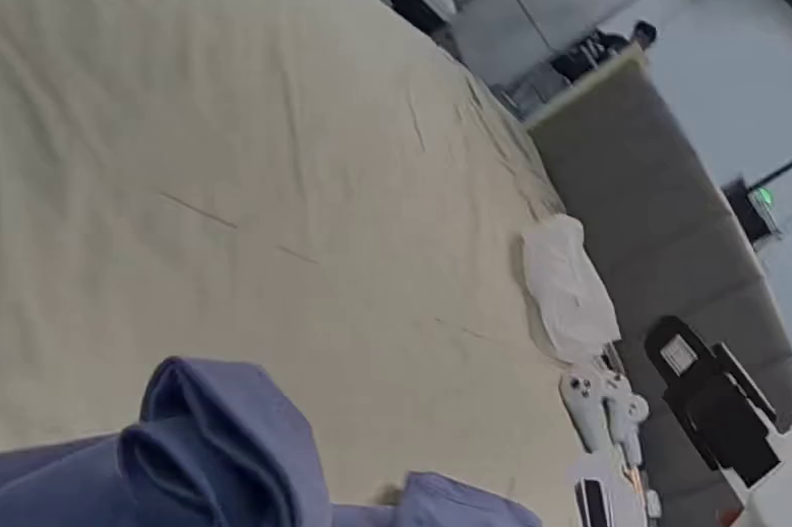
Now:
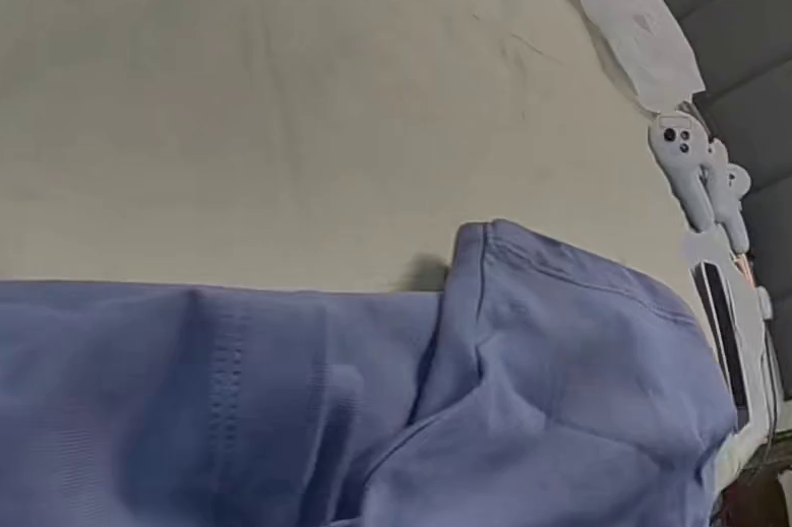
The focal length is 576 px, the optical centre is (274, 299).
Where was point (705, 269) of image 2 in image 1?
[584, 484]
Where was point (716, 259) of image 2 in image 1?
[600, 475]
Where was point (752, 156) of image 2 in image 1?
[657, 388]
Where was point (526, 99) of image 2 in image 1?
[461, 378]
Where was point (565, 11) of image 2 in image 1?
[509, 290]
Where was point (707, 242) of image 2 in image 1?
[598, 461]
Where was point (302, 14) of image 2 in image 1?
[341, 345]
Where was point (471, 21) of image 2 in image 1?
[435, 325]
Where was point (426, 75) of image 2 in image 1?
[401, 375]
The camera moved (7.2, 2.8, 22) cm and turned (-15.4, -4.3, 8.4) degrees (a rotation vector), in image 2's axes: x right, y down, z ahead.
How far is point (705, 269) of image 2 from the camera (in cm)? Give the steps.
Same point in image 1: (584, 484)
Lens distortion: too large to triangulate
Depth ~ 44.5 cm
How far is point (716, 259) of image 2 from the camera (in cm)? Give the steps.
Same point in image 1: (600, 475)
Lens distortion: too large to triangulate
Depth ~ 50.7 cm
